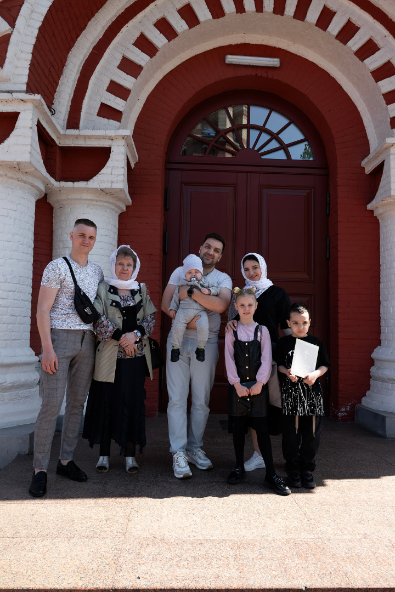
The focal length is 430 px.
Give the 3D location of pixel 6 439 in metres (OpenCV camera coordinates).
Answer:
(-1.57, 1.18, 3.53)

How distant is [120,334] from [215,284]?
0.84 metres

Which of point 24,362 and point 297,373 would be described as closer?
point 297,373

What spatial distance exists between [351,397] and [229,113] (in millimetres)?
3863

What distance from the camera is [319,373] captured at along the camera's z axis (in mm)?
3055

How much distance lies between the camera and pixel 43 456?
9.52 ft

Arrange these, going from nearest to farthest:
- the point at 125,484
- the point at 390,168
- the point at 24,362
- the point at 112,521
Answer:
the point at 112,521 < the point at 125,484 < the point at 24,362 < the point at 390,168

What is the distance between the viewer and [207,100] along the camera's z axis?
18.3 feet

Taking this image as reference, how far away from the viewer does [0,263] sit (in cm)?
391

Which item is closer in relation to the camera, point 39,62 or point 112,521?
point 112,521

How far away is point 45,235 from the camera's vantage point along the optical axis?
15.4ft

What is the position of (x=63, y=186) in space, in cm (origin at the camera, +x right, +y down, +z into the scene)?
(-140, -116, 451)

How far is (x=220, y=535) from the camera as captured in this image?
2283mm

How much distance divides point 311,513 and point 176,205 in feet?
12.6

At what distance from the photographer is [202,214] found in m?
5.35

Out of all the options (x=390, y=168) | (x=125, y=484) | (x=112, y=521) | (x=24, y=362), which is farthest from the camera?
(x=390, y=168)

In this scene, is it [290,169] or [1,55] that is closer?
[1,55]

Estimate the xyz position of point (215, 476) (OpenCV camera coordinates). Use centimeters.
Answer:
(14, 133, 315)

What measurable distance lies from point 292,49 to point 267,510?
5198 millimetres

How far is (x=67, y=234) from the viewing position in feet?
15.4

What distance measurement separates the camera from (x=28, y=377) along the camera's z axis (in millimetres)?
3986

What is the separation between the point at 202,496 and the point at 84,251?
187 cm

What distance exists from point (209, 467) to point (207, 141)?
3.98 m
